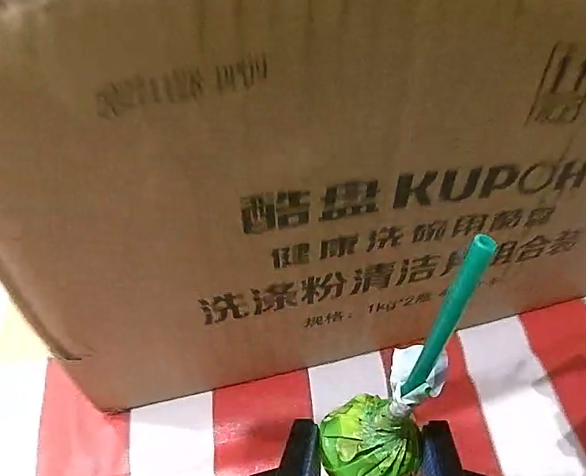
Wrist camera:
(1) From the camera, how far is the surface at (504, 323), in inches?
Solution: 7.6 in
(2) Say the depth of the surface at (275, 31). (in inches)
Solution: 3.3 in
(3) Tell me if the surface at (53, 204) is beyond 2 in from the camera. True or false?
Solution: true
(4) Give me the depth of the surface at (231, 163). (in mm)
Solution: 102 mm
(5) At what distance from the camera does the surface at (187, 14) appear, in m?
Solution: 0.077 m
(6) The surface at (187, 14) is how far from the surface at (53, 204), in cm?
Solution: 4.9 cm
